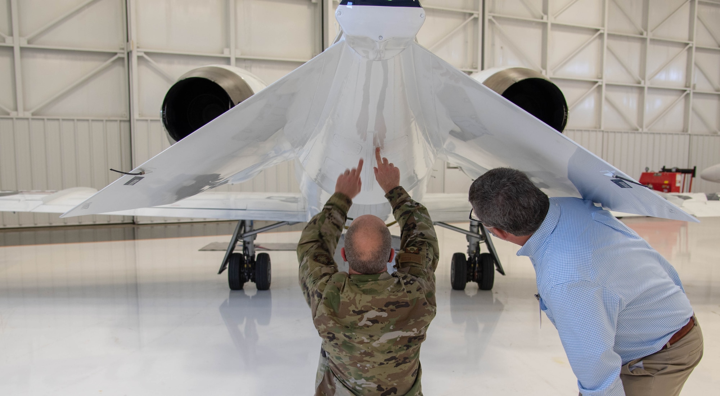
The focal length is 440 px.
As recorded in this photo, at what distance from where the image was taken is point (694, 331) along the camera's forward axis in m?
1.63

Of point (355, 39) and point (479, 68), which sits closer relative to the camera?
point (355, 39)

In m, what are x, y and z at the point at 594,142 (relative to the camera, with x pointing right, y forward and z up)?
(8.23, 15.59, 1.96)

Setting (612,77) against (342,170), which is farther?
(612,77)

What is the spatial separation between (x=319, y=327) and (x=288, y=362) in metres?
2.18

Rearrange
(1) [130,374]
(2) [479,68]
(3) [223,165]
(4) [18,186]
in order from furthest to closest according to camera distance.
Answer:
(2) [479,68], (4) [18,186], (1) [130,374], (3) [223,165]

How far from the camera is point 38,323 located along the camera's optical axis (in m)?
4.86

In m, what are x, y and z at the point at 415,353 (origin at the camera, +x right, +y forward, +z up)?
(0.26, 2.07, -0.72)

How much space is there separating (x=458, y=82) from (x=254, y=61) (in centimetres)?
1210

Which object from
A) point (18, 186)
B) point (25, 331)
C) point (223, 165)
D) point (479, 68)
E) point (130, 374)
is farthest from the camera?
point (479, 68)

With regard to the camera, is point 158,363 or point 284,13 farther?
point 284,13

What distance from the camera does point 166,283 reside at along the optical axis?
6578 millimetres

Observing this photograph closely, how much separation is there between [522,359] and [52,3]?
1398 cm

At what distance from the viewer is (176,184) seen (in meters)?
2.62

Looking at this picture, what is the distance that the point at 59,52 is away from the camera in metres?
11.9

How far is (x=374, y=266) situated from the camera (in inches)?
72.8

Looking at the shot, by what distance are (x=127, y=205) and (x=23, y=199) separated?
4826 millimetres

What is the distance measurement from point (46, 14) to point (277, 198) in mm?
10348

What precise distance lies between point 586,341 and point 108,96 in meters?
13.7

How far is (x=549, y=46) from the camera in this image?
15.2m

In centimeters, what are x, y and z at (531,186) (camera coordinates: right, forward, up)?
(59, 152, 4)

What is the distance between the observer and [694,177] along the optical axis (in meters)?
16.2

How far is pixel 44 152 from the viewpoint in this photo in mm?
11781
